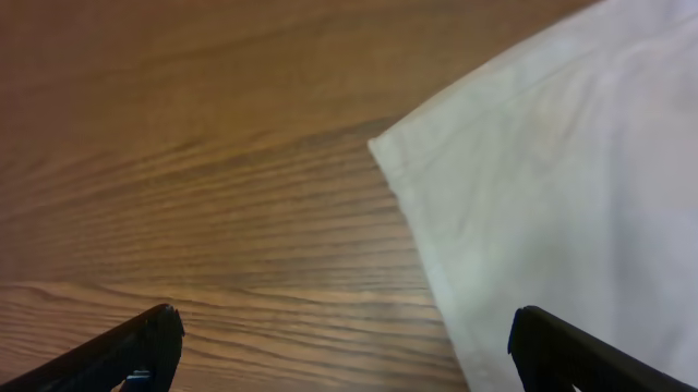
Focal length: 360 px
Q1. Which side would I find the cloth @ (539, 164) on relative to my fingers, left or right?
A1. right

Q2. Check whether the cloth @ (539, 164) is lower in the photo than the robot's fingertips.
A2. no

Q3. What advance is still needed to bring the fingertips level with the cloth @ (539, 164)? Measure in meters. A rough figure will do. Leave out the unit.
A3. 0.12

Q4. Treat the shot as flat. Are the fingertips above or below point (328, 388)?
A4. above

